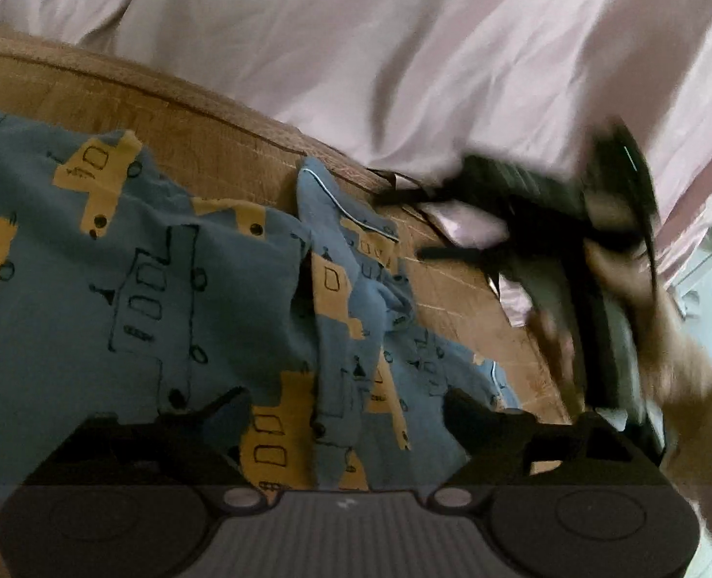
1. What's the straight distance from the point at x=221, y=306 over to the pants near x=159, y=279 in centimetres? No need to be exact.
Roughly 4 centimetres.
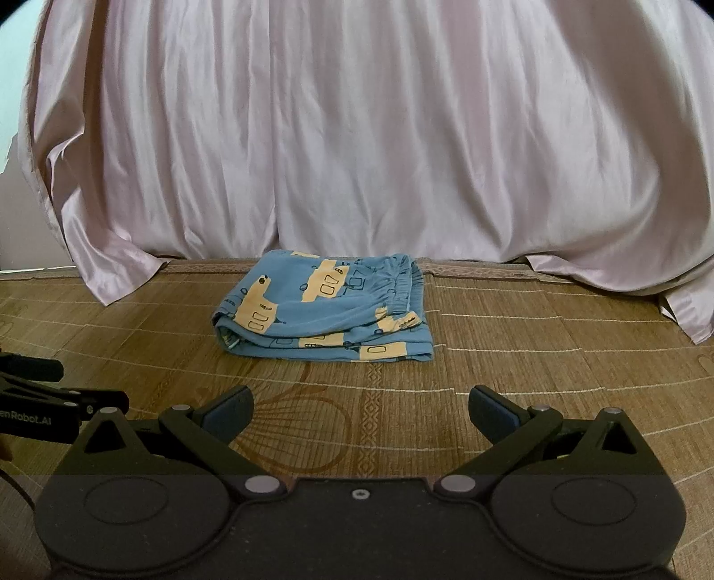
2. What's the straight distance from the point at x=165, y=319 over to the bamboo mat near x=536, y=357 in centimetres? No need to be exact.
Roughly 43 centimetres.
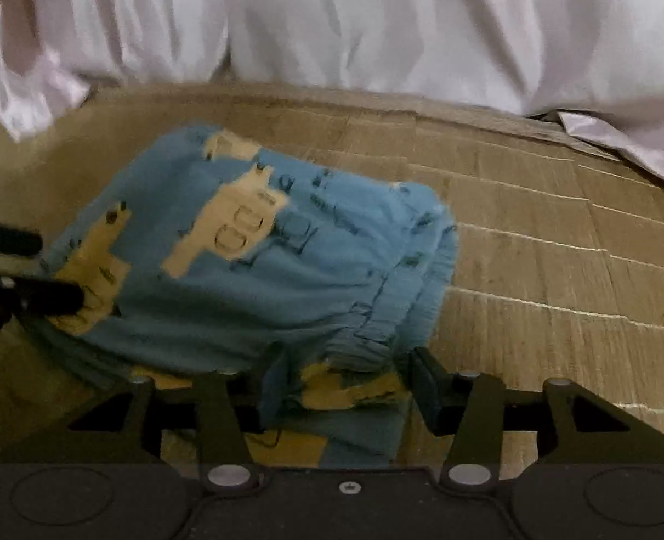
3. What's the straight distance from the point at x=46, y=276 over to the pants near x=289, y=274 in centimetres? No need to be exact.
Roughly 14 centimetres.
